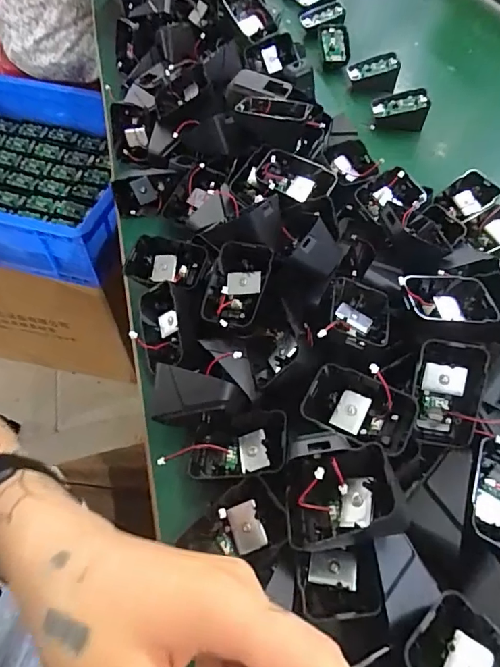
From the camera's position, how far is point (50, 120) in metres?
1.006

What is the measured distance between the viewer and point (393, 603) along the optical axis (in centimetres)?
26.3

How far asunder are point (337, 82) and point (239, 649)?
68.5 centimetres

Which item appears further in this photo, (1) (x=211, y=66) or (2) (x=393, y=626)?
(1) (x=211, y=66)

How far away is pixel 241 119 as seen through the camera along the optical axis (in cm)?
44.2

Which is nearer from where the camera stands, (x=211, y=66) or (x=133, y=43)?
(x=211, y=66)

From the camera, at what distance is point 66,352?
1.115 m

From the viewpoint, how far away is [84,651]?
0.595 feet

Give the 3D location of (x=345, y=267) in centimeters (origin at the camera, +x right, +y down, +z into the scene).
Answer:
(8.2, -5.9, 39.5)

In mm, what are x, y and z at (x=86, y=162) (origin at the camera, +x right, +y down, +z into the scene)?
(-338, -360, 963)

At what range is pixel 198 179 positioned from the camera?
473 millimetres

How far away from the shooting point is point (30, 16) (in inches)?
39.79

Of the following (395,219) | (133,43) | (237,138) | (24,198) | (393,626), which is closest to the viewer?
(393,626)

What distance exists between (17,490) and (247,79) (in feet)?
1.390

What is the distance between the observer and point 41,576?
20.1 centimetres

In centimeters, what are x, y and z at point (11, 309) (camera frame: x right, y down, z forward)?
(-50.0, -5.8, 101.6)

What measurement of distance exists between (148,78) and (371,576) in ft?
1.857

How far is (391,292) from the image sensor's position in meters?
0.368

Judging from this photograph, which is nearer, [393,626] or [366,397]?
[393,626]

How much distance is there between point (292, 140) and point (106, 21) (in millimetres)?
589

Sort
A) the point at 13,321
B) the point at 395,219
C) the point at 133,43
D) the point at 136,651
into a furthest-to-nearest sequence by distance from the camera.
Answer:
the point at 13,321
the point at 133,43
the point at 395,219
the point at 136,651

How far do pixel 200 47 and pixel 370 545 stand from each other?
0.575 m
